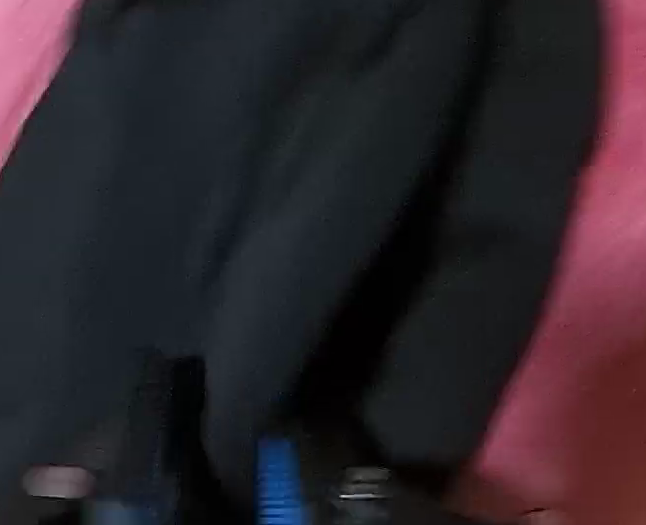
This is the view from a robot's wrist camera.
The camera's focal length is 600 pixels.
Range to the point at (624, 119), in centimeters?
Estimated at 11.3 centimeters.
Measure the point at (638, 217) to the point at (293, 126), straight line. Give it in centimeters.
Just about 8.4 centimeters.
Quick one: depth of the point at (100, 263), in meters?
I'd estimate 0.171 meters.
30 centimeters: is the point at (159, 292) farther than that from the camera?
no
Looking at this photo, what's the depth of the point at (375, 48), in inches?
Depth: 5.4 inches.
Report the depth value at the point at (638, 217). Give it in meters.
I'd estimate 0.107 meters.
